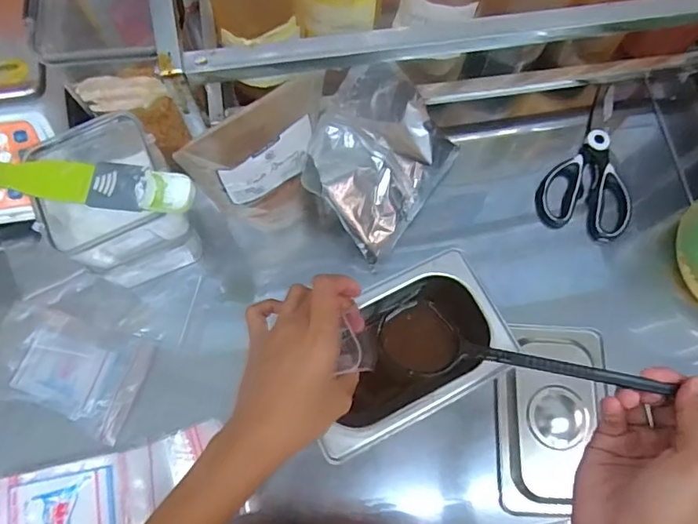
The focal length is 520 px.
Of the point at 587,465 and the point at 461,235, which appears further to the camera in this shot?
the point at 461,235

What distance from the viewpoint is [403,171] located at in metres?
0.502

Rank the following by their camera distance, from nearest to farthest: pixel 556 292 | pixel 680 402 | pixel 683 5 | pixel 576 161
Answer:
pixel 680 402, pixel 683 5, pixel 576 161, pixel 556 292

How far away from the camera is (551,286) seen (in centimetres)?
77.8

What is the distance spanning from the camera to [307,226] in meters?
0.599

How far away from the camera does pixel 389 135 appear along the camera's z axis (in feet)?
1.627

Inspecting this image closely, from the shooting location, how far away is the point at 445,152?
1.814 feet

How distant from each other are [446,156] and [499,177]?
0.922 feet

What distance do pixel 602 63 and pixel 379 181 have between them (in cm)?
32.9

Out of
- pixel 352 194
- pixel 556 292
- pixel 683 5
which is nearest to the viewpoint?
pixel 683 5

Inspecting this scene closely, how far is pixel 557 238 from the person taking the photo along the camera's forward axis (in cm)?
77.0

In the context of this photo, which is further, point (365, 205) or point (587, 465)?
point (365, 205)

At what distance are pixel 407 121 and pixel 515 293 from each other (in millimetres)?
401

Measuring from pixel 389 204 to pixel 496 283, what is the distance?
1.259ft

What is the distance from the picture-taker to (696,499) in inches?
10.40

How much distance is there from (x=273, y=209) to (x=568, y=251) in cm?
45.2

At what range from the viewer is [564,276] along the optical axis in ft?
2.507

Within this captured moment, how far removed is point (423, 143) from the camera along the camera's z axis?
523mm

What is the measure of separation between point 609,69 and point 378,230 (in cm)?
35.2

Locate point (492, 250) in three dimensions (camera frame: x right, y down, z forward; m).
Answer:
(0.228, -0.018, 0.826)

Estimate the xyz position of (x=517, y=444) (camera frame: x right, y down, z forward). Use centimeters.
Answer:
(15.9, 17.2, 48.8)

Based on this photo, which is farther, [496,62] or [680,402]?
[496,62]

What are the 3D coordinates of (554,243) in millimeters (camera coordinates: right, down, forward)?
(307, -28, 774)
